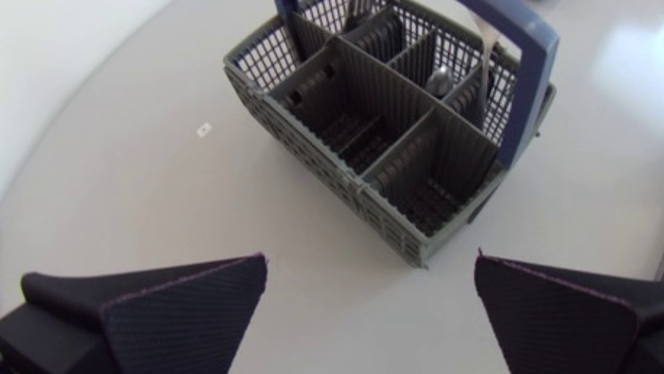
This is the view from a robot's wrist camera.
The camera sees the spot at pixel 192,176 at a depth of 35.5 centimetres.
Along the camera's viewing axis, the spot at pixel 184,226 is 33.2 centimetres out.
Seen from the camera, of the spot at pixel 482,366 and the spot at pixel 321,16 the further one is the spot at pixel 321,16.
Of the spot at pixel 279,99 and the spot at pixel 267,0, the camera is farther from the spot at pixel 267,0.
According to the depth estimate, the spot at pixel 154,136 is 39.4 centimetres from the camera.
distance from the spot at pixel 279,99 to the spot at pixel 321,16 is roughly 11.0 centimetres
